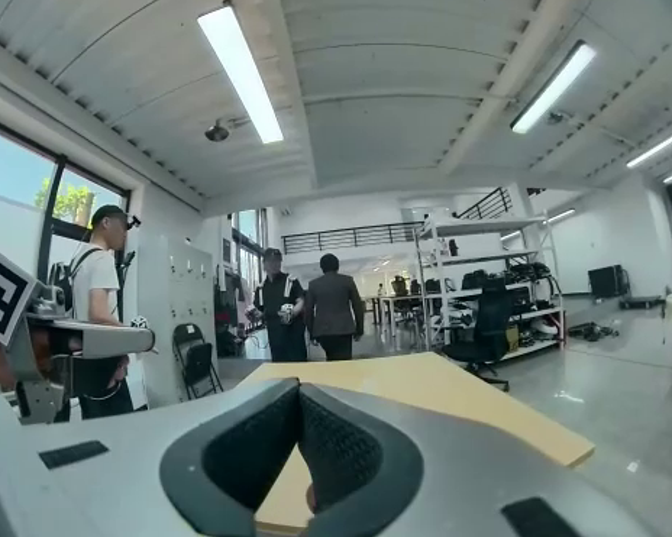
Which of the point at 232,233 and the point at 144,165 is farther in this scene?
the point at 232,233

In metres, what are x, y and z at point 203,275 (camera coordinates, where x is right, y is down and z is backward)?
(-1.601, 0.081, -2.363)

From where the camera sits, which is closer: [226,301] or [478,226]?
[478,226]

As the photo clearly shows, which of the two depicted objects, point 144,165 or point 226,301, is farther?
point 226,301

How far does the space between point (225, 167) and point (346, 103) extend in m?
1.609

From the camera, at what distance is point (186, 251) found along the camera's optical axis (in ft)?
6.690

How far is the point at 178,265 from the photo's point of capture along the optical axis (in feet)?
6.224

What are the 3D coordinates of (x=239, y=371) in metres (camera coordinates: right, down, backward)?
(-1.342, 1.470, -2.733)

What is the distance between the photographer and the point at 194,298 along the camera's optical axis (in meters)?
2.119

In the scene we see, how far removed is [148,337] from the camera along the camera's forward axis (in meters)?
0.179

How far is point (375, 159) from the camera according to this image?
8.892 feet

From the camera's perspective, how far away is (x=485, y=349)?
179.8 cm

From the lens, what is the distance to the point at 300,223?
266.95 inches

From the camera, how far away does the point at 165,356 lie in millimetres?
1602

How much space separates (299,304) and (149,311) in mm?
1494

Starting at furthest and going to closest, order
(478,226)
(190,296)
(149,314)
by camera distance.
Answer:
(478,226), (190,296), (149,314)

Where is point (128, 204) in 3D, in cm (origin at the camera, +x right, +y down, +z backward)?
(-234.4, -76.8, -180.9)

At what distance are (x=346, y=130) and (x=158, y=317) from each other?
2675 millimetres

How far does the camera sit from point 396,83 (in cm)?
154.2

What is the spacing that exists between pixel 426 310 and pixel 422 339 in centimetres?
41.7

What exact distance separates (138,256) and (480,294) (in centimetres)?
369.0

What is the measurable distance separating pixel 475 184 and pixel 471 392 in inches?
131.11

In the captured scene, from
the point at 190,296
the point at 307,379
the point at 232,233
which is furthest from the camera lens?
the point at 232,233
